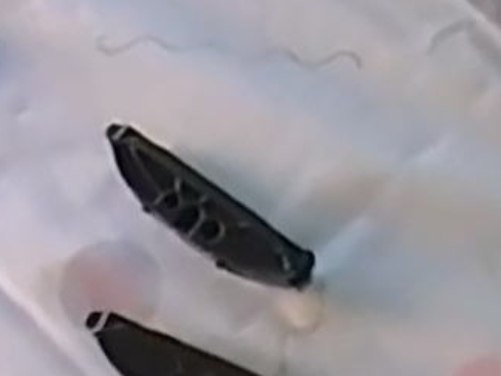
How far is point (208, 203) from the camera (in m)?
0.362
